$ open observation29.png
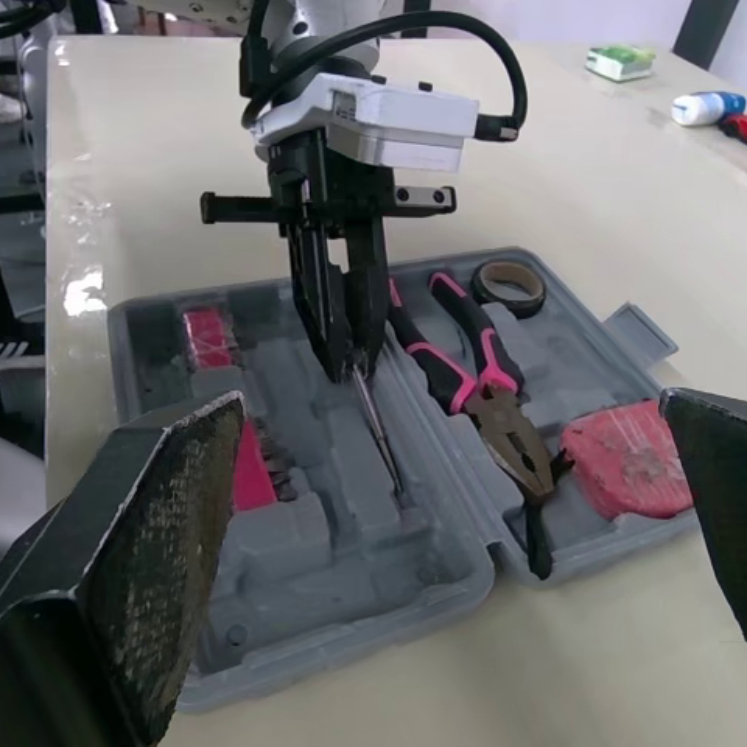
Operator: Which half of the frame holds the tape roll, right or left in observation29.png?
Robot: Right.
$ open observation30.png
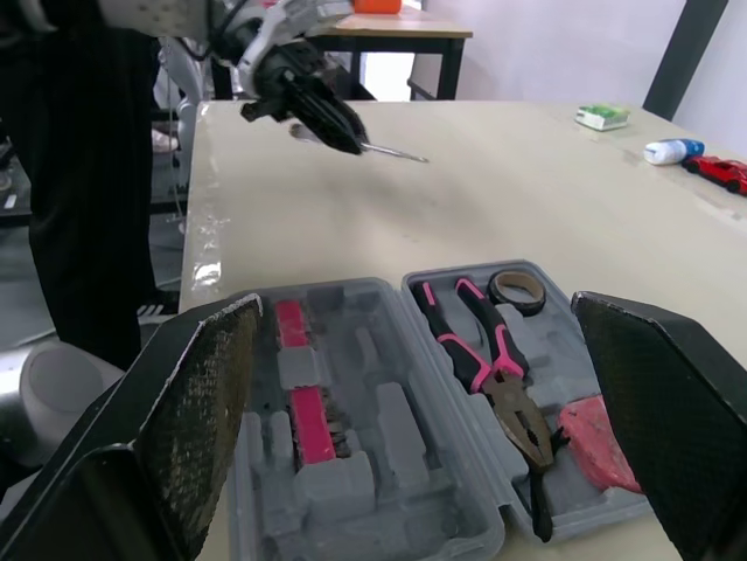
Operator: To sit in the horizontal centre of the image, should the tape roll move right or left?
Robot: Left.
